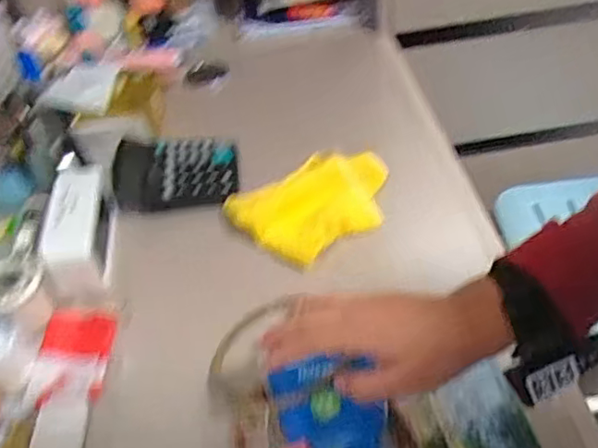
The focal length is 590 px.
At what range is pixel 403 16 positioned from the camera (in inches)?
36.84

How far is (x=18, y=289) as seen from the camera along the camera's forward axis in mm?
547

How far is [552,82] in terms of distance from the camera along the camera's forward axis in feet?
3.459

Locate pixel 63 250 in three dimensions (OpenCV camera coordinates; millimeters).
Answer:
(-224, 25, 571)

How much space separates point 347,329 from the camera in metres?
0.400

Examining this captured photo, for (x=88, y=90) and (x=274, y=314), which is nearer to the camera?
(x=274, y=314)

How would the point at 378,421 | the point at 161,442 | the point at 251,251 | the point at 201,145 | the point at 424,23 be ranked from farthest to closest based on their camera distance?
the point at 424,23, the point at 201,145, the point at 251,251, the point at 161,442, the point at 378,421

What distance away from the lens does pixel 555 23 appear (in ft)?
3.148

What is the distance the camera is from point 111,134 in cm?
75.2

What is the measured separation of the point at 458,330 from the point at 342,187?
0.304 metres

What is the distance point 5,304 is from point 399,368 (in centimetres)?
37.1

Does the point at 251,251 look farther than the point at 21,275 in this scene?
Yes

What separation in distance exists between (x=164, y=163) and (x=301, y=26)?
1.346ft

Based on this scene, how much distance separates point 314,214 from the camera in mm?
647

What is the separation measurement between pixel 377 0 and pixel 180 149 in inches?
18.61

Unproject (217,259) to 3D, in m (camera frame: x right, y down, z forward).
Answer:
(-0.086, 0.037, 0.635)

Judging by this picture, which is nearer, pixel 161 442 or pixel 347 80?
pixel 161 442

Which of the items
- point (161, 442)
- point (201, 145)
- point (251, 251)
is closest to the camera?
point (161, 442)

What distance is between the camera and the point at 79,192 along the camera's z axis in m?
0.623

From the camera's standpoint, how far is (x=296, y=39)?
3.175 ft

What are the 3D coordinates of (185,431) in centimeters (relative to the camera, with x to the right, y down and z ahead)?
(-10.3, 18.8, 54.5)

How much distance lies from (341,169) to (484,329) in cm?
32.0

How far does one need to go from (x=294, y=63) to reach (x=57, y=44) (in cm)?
35.0
